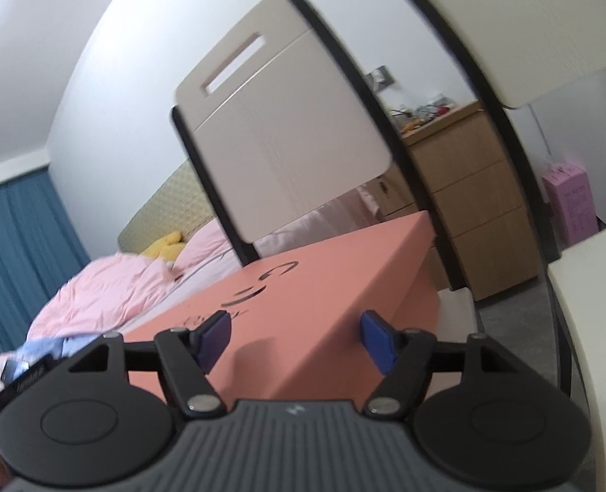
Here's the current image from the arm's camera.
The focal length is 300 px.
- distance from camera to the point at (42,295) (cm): 200
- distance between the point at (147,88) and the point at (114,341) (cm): 197
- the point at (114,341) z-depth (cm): 8
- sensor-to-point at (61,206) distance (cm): 243
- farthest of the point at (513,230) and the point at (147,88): point at (147,88)
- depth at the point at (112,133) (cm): 178
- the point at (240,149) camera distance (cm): 47
